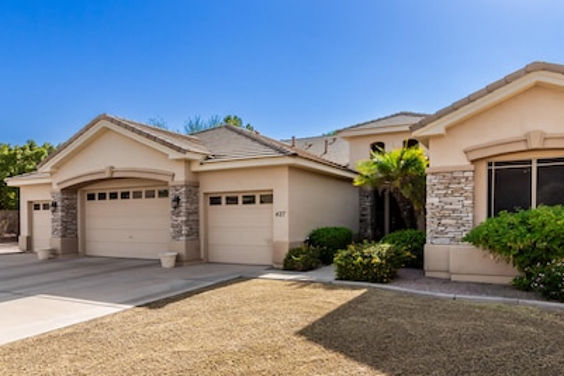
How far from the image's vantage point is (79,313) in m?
7.66

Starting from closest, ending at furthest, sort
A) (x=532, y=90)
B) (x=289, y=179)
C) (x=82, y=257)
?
(x=532, y=90)
(x=289, y=179)
(x=82, y=257)

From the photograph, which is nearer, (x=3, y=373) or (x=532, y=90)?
(x=3, y=373)

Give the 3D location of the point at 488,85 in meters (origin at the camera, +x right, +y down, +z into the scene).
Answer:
(5.11, -2.51, 10.38)

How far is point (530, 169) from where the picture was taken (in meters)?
10.4

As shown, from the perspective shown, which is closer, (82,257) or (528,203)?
(528,203)

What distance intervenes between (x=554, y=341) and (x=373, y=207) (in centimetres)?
1289

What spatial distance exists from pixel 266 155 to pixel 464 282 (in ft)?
23.3

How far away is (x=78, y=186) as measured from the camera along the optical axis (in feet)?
57.2

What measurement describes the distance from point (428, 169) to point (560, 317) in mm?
5180

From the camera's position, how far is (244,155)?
1421 centimetres

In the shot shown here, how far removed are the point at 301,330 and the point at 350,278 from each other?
14.2 ft

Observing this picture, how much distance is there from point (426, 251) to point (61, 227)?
15.0 meters

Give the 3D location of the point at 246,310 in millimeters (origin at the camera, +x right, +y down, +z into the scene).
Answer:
(-704, 2414, 7660)

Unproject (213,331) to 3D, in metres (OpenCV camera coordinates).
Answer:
(-1.14, 2.36, 6.35)

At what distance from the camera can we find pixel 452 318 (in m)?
6.91

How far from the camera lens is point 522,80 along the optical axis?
10.1m

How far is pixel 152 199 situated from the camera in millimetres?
16219

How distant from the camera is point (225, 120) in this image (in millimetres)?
50951

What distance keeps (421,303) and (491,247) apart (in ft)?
8.68

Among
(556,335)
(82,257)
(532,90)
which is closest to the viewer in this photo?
(556,335)

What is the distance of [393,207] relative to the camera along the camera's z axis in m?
18.7

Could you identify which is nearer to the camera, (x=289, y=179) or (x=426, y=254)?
(x=426, y=254)
